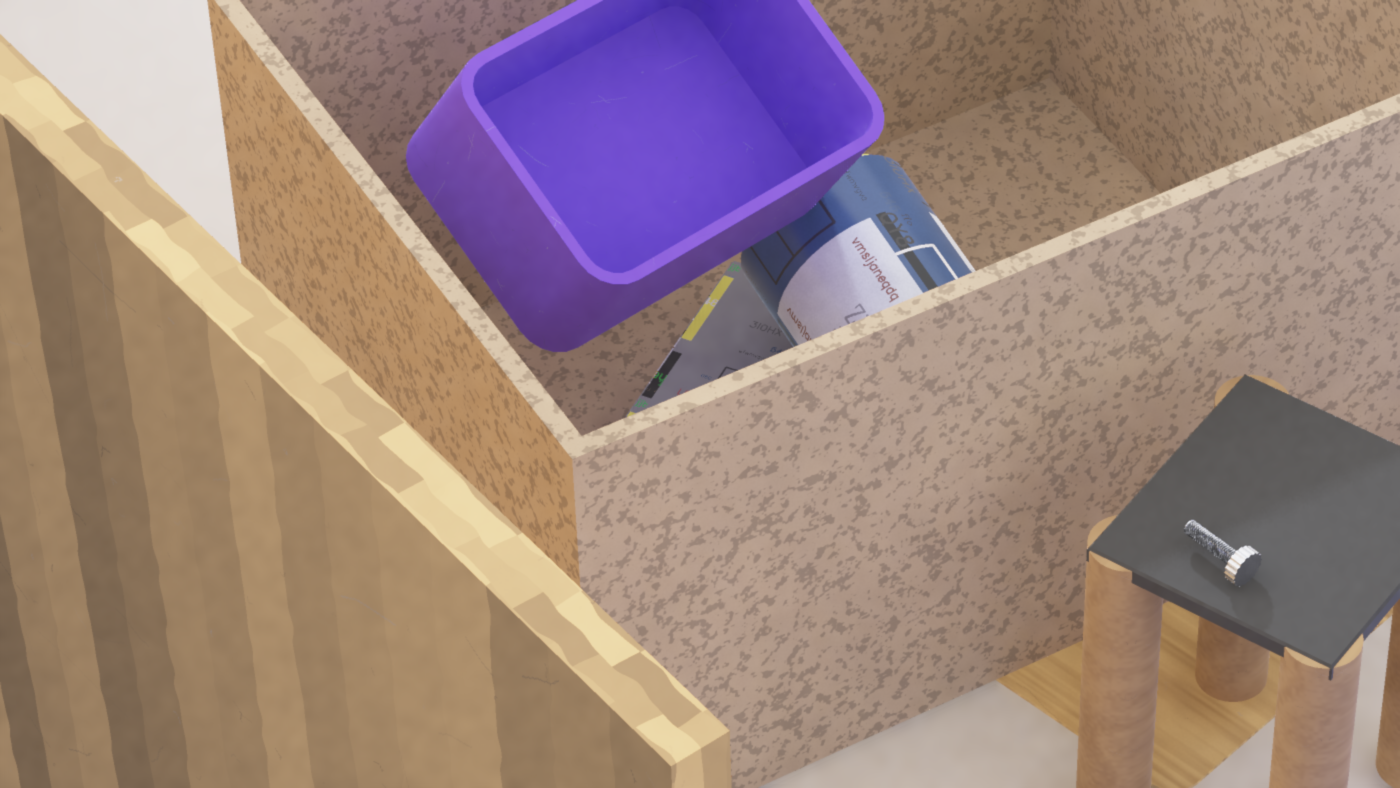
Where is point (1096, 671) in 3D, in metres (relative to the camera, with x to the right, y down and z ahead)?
(0.147, 0.103, 1.748)

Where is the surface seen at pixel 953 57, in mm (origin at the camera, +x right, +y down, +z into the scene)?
(112, -148, 2082)

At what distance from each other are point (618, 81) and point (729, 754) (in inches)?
25.27

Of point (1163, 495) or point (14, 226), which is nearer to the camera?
point (14, 226)

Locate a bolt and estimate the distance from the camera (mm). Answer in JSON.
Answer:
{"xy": [1234, 560], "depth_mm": 1688}

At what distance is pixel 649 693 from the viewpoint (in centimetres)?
128.8

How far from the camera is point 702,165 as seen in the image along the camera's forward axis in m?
1.885

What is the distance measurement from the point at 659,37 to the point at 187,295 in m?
0.527

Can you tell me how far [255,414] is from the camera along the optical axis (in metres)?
1.405

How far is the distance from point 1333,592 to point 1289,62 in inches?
12.03

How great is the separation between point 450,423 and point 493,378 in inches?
2.84

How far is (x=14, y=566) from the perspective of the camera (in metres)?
1.671

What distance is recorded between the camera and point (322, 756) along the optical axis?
58.91 inches

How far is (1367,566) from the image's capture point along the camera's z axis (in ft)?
5.583

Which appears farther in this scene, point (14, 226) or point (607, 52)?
point (607, 52)

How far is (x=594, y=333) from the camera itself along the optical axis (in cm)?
182.7

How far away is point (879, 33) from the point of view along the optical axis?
204.8cm

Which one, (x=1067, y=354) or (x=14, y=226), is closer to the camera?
(x=14, y=226)
